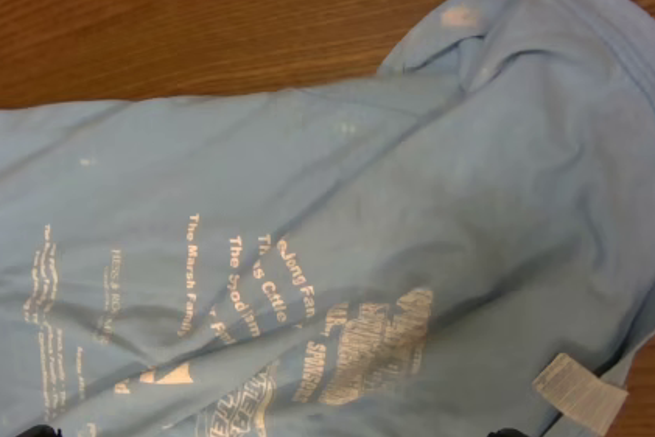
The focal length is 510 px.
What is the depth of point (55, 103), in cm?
36.9
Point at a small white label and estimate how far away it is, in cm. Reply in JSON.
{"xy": [585, 398], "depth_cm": 26.6}
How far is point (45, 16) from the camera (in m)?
0.366
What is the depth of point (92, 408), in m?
0.376
